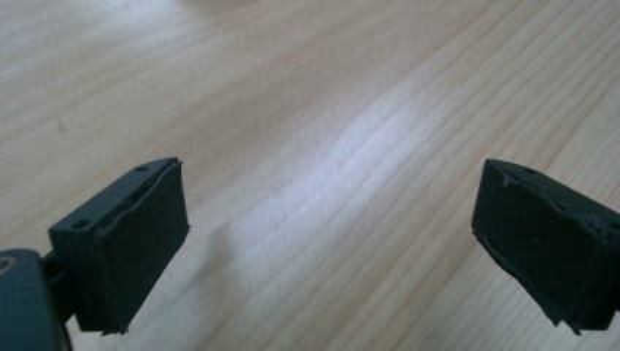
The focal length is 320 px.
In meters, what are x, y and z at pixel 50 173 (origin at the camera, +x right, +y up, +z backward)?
(-0.106, 0.001, -0.128)

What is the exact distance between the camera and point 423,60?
0.16 metres

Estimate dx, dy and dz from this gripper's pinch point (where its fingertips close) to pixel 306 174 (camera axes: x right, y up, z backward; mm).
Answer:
(-11, 2, -20)

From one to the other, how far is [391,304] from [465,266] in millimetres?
32

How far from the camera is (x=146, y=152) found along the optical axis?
133mm

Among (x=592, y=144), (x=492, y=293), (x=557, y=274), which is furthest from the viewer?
(x=592, y=144)

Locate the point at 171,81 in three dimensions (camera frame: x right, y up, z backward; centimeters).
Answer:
(-6.6, 4.5, -15.0)

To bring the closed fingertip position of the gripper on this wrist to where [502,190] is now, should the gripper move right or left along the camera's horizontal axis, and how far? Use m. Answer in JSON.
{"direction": "right", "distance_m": 0.041}

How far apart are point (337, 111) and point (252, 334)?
97 mm

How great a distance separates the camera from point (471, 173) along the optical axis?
135 mm

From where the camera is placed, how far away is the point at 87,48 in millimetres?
156

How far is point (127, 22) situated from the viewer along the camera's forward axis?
0.16 metres

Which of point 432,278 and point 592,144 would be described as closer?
point 432,278

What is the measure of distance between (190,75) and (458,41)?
0.14 metres

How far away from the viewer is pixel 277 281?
0.374ft

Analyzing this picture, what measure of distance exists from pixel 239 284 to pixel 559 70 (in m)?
0.19

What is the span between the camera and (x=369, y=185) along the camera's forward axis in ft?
0.43

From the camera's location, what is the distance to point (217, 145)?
0.447 feet

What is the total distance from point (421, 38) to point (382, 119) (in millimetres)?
59

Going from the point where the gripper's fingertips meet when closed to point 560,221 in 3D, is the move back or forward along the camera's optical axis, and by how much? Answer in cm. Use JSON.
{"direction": "back", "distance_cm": 4.5}

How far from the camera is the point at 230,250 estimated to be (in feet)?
0.39

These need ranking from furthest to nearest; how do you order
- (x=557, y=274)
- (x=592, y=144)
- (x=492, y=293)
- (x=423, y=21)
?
(x=423, y=21) > (x=592, y=144) > (x=492, y=293) > (x=557, y=274)

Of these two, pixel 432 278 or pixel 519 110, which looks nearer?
pixel 432 278

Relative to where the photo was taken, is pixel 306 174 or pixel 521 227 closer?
pixel 521 227

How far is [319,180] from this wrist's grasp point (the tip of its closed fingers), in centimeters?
2.1

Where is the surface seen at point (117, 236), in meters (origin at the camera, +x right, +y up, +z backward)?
(-0.039, -0.012, -0.064)

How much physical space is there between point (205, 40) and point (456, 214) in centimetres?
14.5
